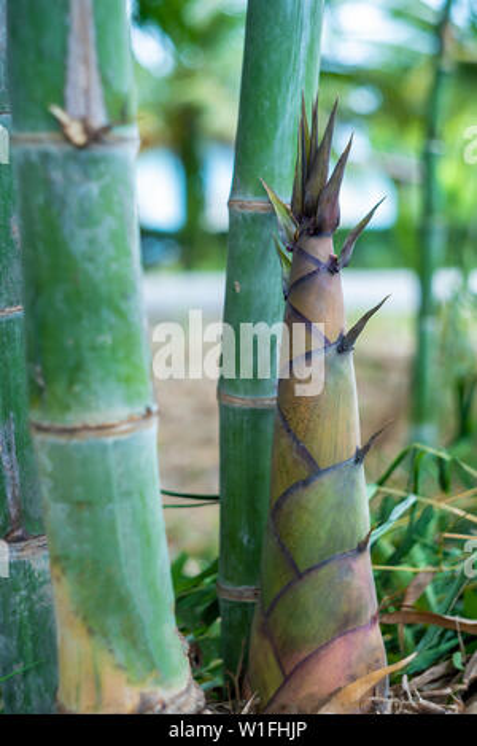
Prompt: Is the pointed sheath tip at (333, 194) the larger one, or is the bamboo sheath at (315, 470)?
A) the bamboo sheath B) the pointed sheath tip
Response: A)

